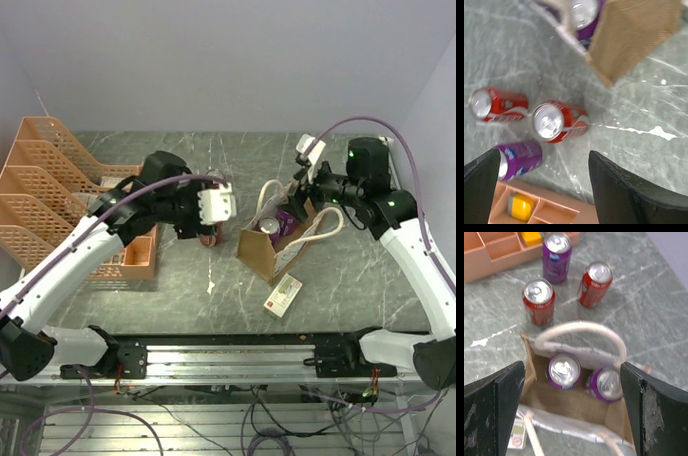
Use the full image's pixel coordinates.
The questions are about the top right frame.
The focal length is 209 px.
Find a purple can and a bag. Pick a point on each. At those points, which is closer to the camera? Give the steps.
Purple can: at (520, 157), depth ≈ 36.3 cm
Bag: at (636, 37), depth ≈ 29.4 cm
Compare the depths: 29.4 < 36.3
Closer to the camera: bag
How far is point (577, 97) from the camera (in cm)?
40.0
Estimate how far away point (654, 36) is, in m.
0.313
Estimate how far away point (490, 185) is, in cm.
13.0
